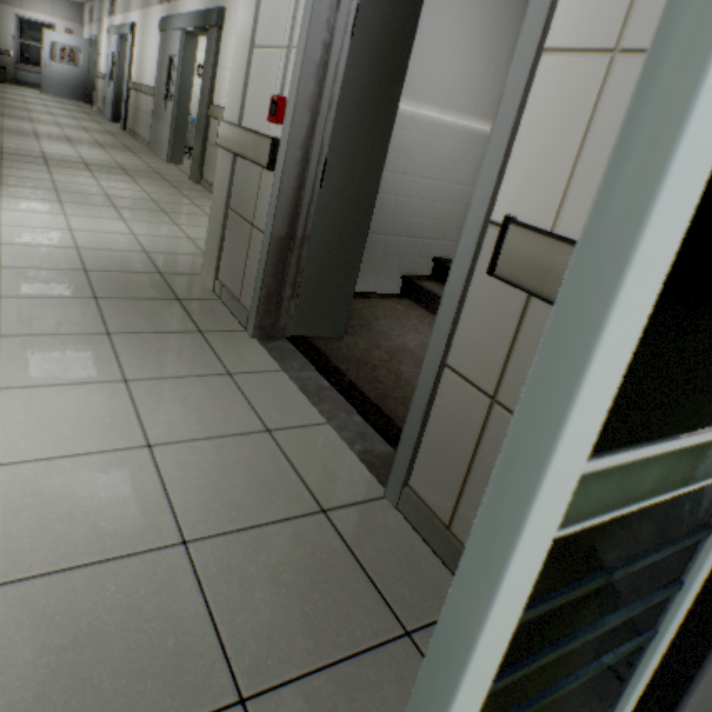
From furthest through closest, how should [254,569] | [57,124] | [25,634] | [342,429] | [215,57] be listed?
[57,124] → [215,57] → [342,429] → [254,569] → [25,634]

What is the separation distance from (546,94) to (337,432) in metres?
1.59

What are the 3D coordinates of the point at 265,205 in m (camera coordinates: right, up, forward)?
(-0.52, 0.87, 2.97)

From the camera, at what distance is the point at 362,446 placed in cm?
241

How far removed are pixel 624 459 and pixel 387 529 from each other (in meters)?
1.31

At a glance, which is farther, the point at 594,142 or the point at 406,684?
the point at 406,684

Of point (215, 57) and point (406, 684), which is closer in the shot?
point (406, 684)

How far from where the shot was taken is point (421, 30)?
3625 millimetres

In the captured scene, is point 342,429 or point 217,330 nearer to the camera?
point 342,429

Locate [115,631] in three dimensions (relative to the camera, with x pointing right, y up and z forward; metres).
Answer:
(-0.61, -0.68, 1.40)

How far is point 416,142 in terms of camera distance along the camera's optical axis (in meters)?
4.05

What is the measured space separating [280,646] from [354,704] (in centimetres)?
23

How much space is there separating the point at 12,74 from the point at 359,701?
23.6 metres

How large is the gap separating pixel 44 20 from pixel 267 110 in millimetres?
21252

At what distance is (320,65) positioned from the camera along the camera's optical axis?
2570 millimetres

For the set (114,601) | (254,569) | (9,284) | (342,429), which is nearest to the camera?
(114,601)

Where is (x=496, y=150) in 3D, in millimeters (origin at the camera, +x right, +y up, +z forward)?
(422, 627, 1579)

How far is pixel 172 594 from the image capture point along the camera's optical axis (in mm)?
1532

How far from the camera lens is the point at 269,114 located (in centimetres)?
279

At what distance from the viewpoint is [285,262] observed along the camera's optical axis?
3.01 meters

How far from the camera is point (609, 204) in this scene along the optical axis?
1.81 ft

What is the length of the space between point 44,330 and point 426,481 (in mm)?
2027

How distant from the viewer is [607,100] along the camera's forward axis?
1317mm
